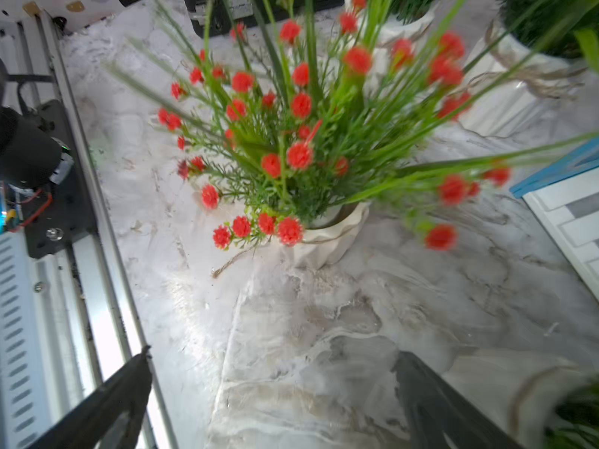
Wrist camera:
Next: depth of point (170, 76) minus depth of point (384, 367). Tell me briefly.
That's about 10.6 centimetres.

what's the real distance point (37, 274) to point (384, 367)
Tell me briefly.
It comes to 34.0 centimetres.

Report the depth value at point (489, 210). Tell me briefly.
Point (489, 210) sits about 26.0 centimetres away.

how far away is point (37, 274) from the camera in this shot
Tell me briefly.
That's 23.0 centimetres.

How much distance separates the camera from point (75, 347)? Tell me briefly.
I'd estimate 21.1 centimetres.

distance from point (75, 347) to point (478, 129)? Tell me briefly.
I get 44.8 centimetres.

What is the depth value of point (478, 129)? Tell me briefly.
Roughly 28.7 centimetres from the viewpoint.

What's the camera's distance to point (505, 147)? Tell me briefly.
About 28.5 centimetres.

